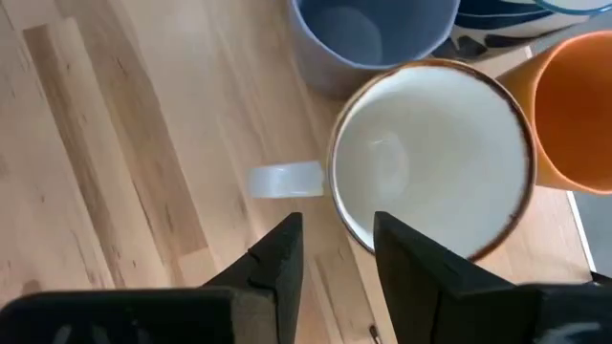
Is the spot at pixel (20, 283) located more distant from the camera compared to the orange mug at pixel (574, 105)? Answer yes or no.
Yes.
